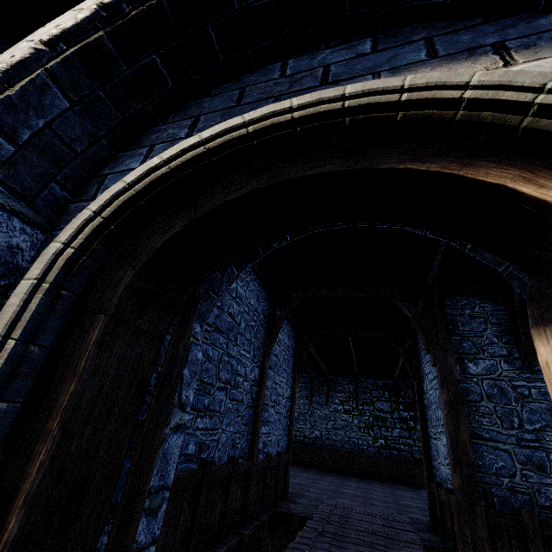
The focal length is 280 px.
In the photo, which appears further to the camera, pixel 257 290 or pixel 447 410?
pixel 257 290

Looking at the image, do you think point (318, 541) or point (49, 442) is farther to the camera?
point (318, 541)

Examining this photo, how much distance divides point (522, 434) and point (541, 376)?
3.72 feet

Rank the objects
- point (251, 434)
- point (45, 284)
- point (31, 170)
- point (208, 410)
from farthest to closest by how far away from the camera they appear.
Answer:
point (251, 434), point (208, 410), point (31, 170), point (45, 284)

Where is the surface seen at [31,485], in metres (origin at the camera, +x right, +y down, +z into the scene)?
(-0.75, 0.64, 0.85)

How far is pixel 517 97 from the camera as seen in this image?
821 mm

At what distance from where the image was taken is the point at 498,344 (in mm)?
5539

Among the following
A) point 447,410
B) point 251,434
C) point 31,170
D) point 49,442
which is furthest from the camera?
point 251,434

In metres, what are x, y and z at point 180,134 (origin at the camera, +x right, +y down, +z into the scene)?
(-0.53, -0.79, 1.53)

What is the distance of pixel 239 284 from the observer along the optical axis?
5.65 metres

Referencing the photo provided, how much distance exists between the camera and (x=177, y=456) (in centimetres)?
232

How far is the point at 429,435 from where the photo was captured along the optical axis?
24.2 feet

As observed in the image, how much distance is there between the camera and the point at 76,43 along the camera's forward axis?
129 centimetres

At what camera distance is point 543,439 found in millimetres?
4684

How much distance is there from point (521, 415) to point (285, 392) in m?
5.51

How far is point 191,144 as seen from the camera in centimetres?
117

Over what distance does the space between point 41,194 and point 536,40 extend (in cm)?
226

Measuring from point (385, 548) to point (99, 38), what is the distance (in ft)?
22.6

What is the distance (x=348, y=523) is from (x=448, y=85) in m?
7.32

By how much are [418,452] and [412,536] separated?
1097 centimetres

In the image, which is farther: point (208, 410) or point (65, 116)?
point (208, 410)

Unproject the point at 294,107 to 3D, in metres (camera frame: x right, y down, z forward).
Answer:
(0.07, -0.67, 1.10)

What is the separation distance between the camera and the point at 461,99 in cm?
90
